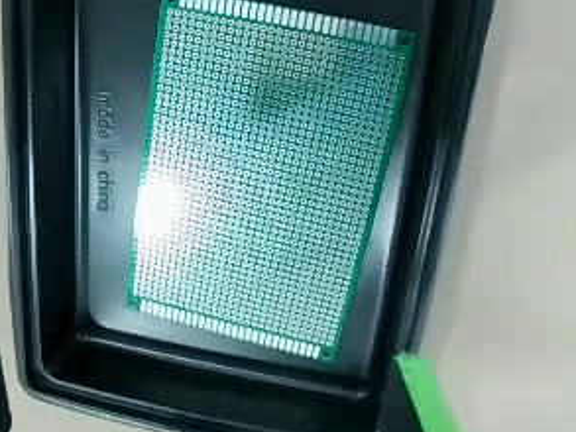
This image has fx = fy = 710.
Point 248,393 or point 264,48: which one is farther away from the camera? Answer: Point 248,393, I'd say.
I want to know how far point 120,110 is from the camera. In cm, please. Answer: About 23.0 centimeters from the camera.
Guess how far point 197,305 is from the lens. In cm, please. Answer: 25.5 centimeters from the camera.
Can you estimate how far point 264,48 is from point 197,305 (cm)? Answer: Approximately 9.8 centimeters.
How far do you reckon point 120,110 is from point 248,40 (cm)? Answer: Around 5.0 centimeters.
